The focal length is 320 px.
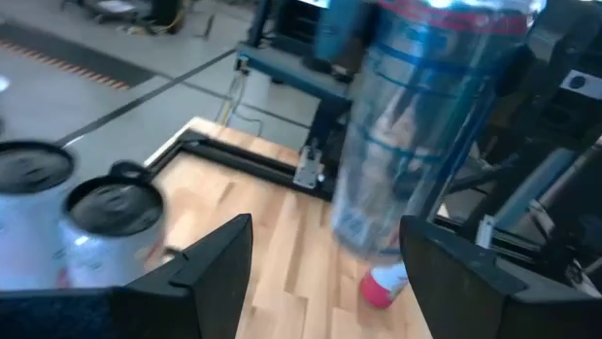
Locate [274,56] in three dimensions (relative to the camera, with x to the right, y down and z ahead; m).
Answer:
(-0.095, -0.399, 1.120)

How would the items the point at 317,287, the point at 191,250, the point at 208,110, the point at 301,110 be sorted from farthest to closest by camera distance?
the point at 301,110
the point at 208,110
the point at 317,287
the point at 191,250

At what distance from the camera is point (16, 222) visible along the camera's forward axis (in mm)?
181

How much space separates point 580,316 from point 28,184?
24.2cm

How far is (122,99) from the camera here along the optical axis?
8.032 feet

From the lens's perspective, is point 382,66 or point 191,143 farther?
point 191,143

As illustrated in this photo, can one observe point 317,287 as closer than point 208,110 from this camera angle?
Yes

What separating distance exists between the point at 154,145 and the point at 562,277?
2158 mm

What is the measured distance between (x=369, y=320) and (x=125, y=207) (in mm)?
469

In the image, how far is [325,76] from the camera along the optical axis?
1.105 metres

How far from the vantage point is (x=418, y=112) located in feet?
0.402

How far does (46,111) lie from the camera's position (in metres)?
2.056

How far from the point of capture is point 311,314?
0.505 m

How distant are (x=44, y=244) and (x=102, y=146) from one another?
6.762ft

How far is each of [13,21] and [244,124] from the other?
7.806ft

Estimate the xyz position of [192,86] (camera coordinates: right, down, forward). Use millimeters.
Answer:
(-1030, -784, 2998)

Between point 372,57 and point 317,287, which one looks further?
point 317,287

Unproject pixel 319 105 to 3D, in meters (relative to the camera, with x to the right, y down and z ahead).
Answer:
(0.063, -0.214, 1.055)

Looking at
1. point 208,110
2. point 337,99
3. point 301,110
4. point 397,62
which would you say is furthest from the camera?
point 301,110

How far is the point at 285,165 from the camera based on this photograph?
80.4 centimetres

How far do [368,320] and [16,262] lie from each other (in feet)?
1.592

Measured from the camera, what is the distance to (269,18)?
1.109 meters

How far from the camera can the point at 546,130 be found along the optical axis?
164 millimetres
